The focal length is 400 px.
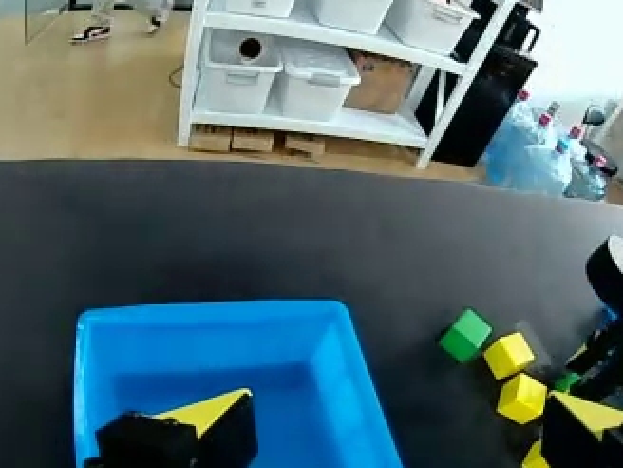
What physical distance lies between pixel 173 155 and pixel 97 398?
4.645 feet

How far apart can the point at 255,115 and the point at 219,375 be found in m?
1.386

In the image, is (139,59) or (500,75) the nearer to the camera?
(500,75)

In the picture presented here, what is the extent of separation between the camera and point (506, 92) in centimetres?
159.1

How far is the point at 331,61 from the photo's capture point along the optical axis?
4.954 ft

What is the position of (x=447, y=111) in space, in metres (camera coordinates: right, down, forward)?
(0.575, -0.545, 1.622)

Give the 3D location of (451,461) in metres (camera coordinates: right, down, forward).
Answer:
(0.100, 0.175, 0.257)

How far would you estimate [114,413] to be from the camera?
0.750ft

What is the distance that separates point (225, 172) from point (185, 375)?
224 mm

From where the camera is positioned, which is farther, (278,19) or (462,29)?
(462,29)

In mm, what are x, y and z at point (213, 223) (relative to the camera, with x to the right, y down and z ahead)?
(-92, -10, 366)

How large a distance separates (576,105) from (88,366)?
3.069 m

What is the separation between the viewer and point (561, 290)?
424 millimetres

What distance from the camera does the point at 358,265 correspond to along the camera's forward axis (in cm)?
37.5

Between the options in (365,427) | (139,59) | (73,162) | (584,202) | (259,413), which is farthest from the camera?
(139,59)

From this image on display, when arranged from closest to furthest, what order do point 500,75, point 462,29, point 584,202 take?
1. point 584,202
2. point 462,29
3. point 500,75

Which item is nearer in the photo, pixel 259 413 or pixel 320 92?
pixel 259 413

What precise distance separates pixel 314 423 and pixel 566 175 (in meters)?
1.677

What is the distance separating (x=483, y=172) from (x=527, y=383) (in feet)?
5.986

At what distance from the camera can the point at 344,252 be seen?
1.252 feet

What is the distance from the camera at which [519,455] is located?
26.6 cm

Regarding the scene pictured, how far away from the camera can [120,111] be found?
160.3cm

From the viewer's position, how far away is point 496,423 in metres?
0.286
